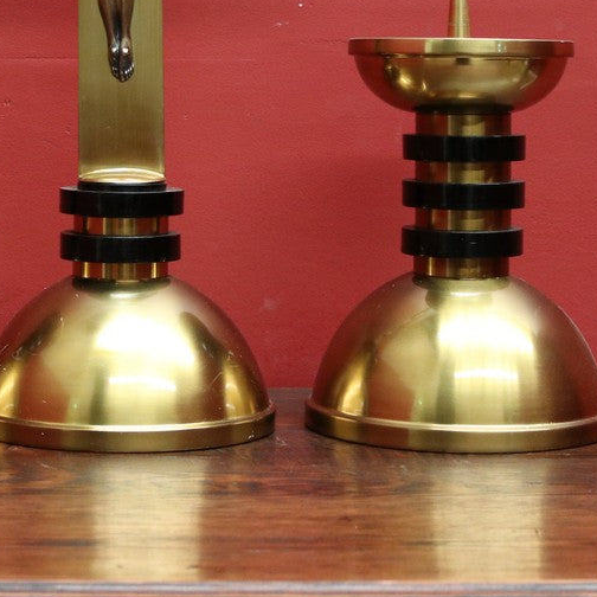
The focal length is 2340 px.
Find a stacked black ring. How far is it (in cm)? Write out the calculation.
Pixel: (463, 196)
Endpoints: (463, 136), (463, 258)
Size in the image = 258 - 136 = 122 px
Actual size ≈ 5.0 cm
Distance from the camera = focal length · actual size / size in the image = 2340 · 5.0 / 122 = 95.9 cm
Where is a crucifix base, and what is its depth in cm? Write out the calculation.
Pixel: (121, 344)
Endpoints: (88, 183), (142, 450)
Size in the image = √((142 - 88)² + (450 - 183)²) = 272 px
Actual size ≈ 10.8 cm
Distance from the camera = focal length · actual size / size in the image = 2340 · 10.8 / 272 = 92.9 cm
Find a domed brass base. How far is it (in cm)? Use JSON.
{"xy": [460, 371], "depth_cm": 92.3}
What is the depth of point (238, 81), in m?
1.075
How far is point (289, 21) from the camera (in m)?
1.075
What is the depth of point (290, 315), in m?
1.072
